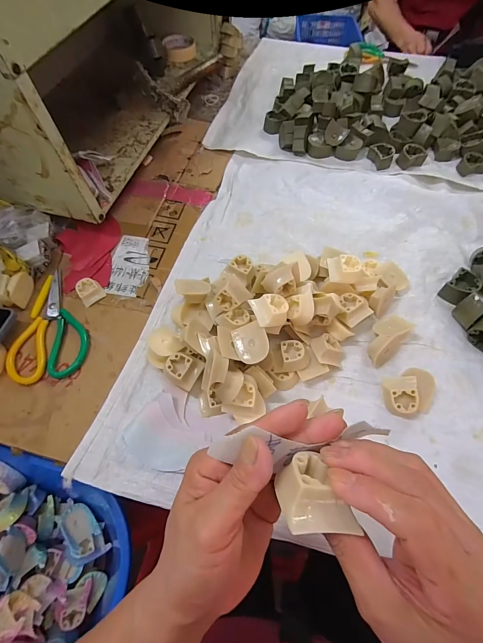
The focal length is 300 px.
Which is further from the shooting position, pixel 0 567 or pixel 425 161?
pixel 425 161

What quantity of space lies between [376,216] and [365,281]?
0.547 feet

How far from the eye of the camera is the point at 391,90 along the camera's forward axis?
2.322ft

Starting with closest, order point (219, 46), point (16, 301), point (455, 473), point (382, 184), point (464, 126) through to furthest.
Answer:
point (455, 473) < point (16, 301) < point (382, 184) < point (464, 126) < point (219, 46)

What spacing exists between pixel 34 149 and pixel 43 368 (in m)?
0.297

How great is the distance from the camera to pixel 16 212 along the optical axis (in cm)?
50.1

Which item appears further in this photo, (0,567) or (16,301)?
(16,301)

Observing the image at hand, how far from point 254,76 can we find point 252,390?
0.828m

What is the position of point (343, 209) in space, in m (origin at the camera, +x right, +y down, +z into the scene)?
(0.188, -0.206, 0.552)

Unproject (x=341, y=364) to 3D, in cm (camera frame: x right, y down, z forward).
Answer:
(13.8, 5.9, 41.8)

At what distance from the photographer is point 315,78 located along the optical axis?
69.5 cm

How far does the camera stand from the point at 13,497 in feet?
1.407

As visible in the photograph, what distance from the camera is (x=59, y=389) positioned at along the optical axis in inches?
16.18

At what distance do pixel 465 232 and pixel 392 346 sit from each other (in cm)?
28.5

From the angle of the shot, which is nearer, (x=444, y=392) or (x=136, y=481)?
(x=136, y=481)

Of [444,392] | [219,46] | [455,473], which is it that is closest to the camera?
[455,473]

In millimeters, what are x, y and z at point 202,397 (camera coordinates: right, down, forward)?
(-52, 100, 398)

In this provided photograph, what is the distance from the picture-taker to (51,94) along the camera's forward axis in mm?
667

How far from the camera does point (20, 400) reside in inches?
15.72

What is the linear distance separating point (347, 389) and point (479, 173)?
1.762 ft

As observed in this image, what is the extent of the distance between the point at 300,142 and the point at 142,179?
33.4cm

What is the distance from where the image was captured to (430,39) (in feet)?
2.910

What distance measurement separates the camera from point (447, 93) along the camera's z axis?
678mm
